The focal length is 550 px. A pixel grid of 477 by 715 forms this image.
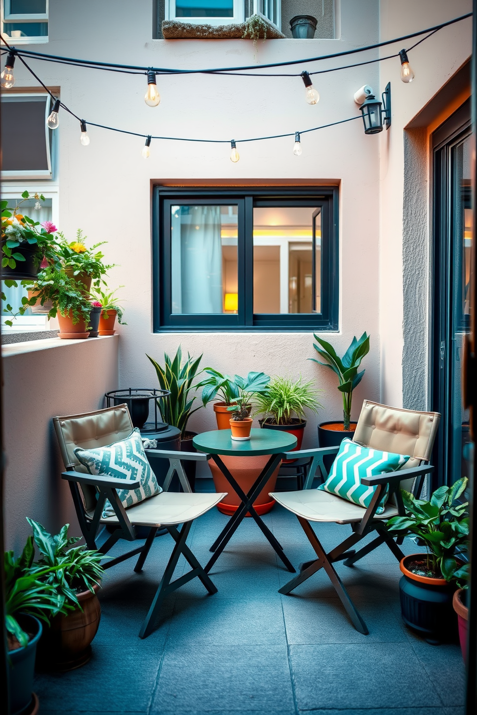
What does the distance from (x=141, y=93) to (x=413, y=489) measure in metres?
3.73

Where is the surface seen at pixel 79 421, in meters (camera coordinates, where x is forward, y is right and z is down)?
(2.98, -0.87, 0.35)

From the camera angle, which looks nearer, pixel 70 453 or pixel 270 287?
pixel 70 453

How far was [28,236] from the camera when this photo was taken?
2.76 m

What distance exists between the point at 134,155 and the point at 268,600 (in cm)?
355

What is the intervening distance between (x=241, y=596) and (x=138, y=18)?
4433 mm

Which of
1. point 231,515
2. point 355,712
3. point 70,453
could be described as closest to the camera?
point 355,712

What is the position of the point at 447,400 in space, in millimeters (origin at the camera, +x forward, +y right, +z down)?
(3486, 1332, 271)

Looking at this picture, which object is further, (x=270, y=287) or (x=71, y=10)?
(x=270, y=287)

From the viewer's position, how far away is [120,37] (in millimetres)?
4516

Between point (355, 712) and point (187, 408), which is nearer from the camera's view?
point (355, 712)

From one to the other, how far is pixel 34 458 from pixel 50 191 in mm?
2827

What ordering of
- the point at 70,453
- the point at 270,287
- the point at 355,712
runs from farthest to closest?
the point at 270,287 > the point at 70,453 > the point at 355,712

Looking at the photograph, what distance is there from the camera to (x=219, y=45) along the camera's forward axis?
453 cm

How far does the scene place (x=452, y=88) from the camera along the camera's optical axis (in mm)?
2984

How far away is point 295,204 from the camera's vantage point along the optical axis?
15.7ft

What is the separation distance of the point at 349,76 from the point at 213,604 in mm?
4089

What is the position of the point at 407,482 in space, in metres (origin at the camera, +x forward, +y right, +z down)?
(2.91, 0.90, 0.67)

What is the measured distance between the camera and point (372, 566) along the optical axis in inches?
125

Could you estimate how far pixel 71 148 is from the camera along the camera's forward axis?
455 centimetres

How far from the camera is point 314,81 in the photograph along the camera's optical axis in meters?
4.46

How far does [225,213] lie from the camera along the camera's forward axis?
4875mm

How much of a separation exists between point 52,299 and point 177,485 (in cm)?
167
